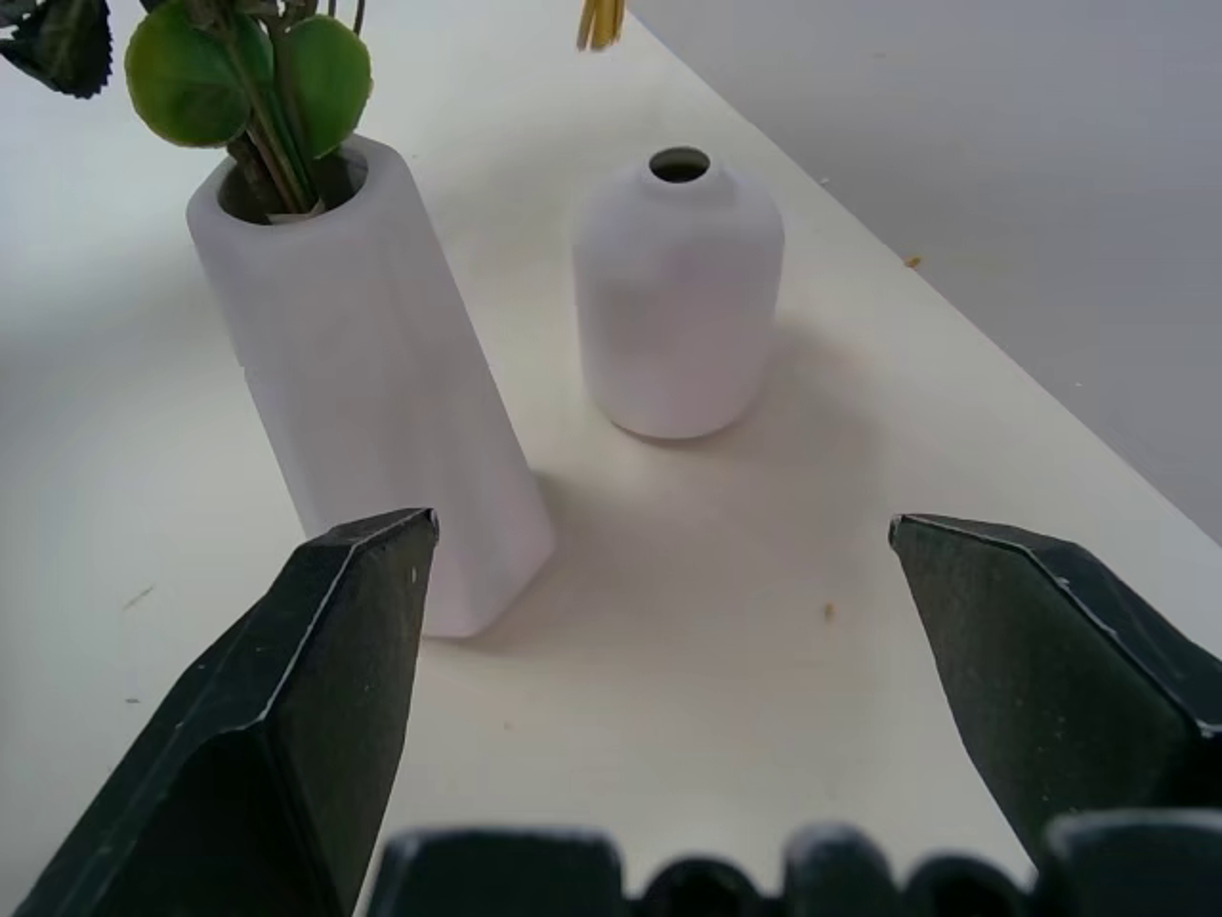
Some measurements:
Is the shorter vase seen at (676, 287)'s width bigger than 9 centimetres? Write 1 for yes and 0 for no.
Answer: 0
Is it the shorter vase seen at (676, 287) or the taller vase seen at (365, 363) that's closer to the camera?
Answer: the taller vase
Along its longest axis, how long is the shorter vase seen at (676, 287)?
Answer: 10.1 centimetres
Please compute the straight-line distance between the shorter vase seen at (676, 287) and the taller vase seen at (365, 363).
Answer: 10.8 centimetres
